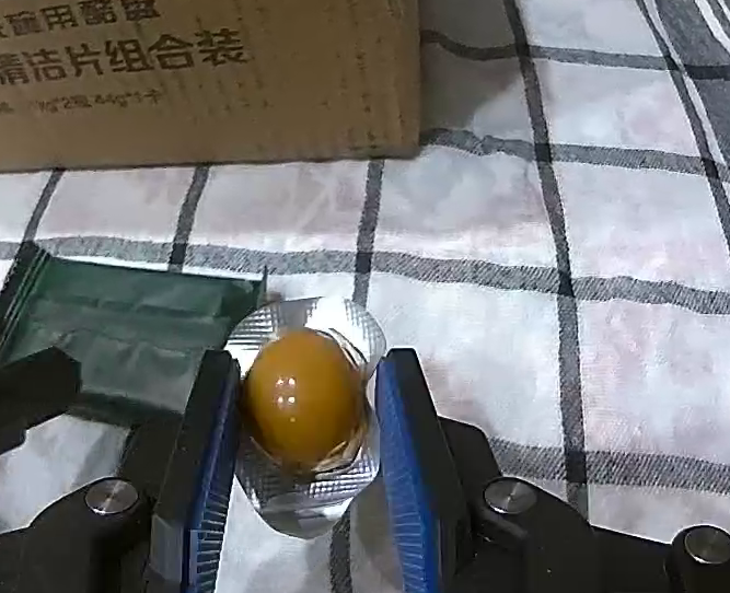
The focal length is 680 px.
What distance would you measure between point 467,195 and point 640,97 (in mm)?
80

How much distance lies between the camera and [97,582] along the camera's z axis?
6.7cm

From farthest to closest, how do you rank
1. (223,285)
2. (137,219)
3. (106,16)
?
(137,219)
(223,285)
(106,16)

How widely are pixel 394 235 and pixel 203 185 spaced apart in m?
0.070

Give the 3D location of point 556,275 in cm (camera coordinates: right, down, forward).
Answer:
(5.5, -0.5, 18.9)

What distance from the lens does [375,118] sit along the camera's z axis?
20.3 cm

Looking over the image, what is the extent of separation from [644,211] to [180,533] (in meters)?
0.170

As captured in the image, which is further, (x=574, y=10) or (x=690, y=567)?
(x=574, y=10)

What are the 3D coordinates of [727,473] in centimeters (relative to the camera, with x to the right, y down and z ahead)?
(9.2, 4.8, 15.1)

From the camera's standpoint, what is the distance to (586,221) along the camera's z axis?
19.7cm

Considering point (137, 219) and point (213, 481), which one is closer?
point (213, 481)

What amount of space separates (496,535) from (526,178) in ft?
0.492

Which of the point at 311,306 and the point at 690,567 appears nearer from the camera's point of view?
the point at 690,567

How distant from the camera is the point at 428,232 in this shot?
20.2 centimetres

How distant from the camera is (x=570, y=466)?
6.27 inches

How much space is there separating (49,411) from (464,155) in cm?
14.8

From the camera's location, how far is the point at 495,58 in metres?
0.242

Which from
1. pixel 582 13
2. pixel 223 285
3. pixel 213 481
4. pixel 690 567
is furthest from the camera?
pixel 582 13

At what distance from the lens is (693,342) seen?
17.2 centimetres

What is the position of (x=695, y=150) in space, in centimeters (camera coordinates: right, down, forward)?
(11.3, -4.5, 20.7)

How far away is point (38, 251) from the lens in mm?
214

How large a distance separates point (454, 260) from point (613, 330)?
0.050 meters

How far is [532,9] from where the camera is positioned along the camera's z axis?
25.7 centimetres
